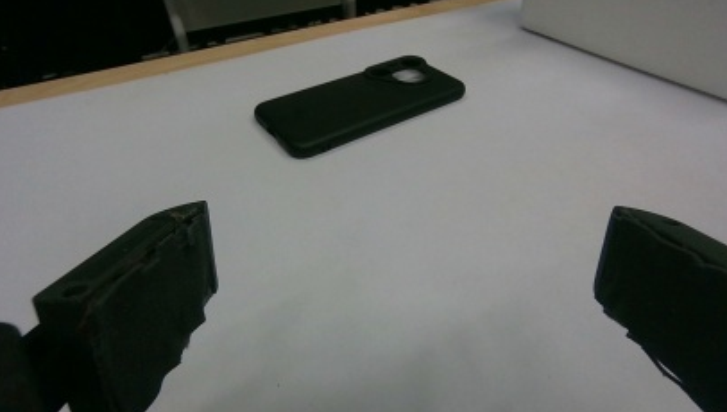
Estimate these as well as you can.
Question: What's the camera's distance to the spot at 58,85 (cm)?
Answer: 38.9 centimetres

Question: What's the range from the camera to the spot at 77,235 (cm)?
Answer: 21.2 centimetres

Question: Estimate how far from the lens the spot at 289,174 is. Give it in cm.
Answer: 25.1 centimetres

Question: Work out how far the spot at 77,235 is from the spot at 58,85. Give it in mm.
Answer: 270 millimetres

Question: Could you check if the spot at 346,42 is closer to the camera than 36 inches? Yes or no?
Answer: Yes

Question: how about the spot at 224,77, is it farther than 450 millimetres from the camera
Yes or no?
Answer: No

